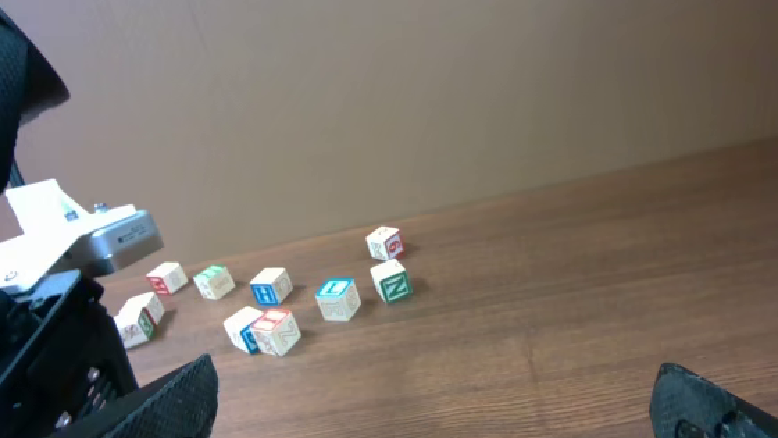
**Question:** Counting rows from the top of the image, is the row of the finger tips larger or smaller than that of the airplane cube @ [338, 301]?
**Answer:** The row number is larger for the finger tips.

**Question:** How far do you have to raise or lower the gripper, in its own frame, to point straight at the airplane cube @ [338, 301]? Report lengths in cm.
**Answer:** Go 18.2cm down.

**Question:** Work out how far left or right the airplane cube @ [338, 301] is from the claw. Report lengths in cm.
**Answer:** 9.5cm to the left, more or less.

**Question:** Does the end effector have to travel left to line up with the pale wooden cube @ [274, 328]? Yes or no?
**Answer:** Yes

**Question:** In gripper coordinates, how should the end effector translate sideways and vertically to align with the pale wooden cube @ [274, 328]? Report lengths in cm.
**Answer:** Shift 14.8cm to the left and 19.0cm down.

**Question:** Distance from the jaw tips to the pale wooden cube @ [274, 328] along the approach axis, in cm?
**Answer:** About 25.7cm along the axis.

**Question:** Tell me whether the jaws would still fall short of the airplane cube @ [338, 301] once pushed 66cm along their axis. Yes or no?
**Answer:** No

